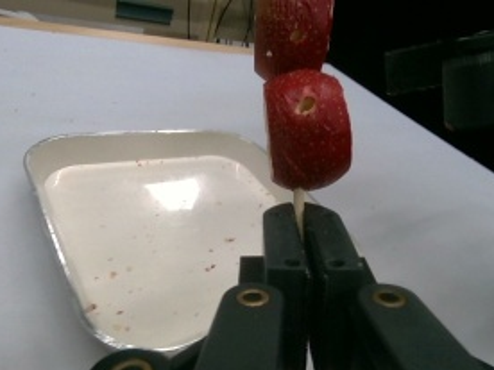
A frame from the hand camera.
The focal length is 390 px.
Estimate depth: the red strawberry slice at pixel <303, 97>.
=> about 3.5in
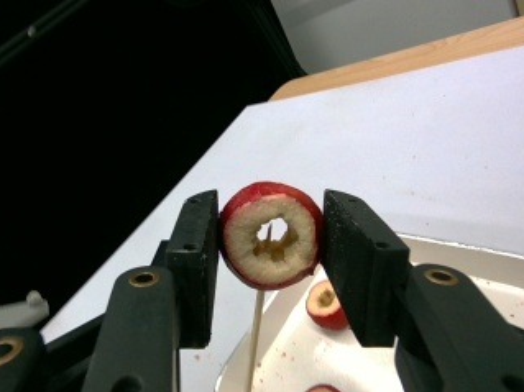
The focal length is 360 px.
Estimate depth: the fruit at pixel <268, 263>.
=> about 3.2in
